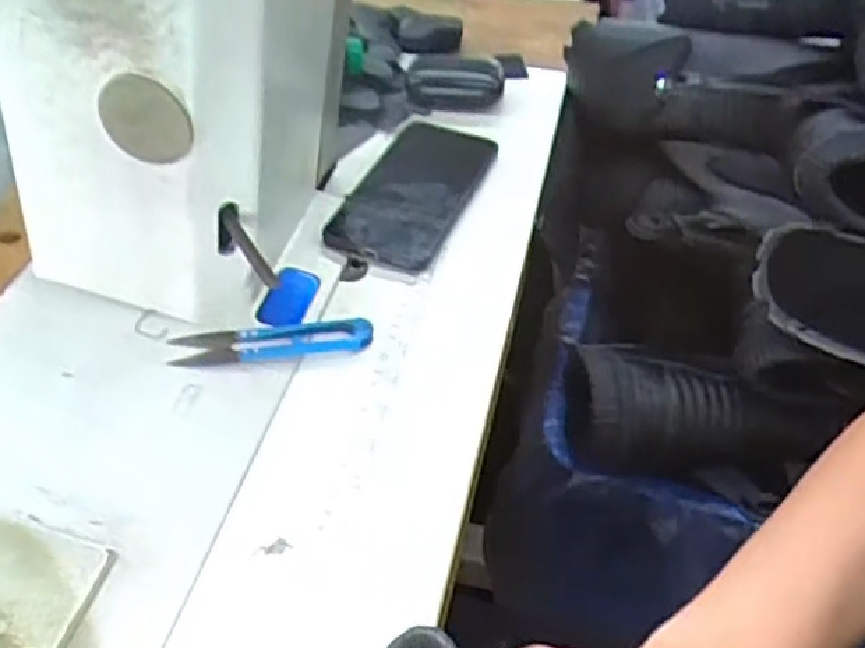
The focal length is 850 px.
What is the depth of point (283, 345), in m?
0.508
